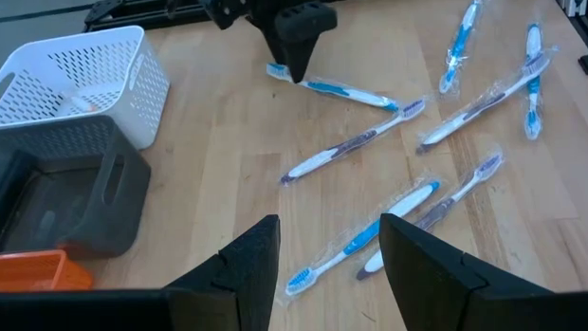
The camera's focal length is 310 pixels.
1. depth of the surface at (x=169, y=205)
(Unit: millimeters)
Seen from the camera, the surface at (x=169, y=205) lies at a depth of 354 mm.
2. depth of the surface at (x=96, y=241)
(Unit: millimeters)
Seen from the camera, the surface at (x=96, y=241) lies at a depth of 294 mm.
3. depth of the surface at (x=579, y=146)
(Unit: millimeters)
Seen from the camera, the surface at (x=579, y=146) lies at a depth of 302 mm.
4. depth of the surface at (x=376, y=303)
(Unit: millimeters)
Seen from the camera, the surface at (x=376, y=303) lies at a depth of 264 mm.
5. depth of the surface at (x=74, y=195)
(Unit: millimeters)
Seen from the camera, the surface at (x=74, y=195) lies at a depth of 387 mm.
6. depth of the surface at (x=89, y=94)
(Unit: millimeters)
Seen from the camera, the surface at (x=89, y=94) lies at a depth of 477 mm.
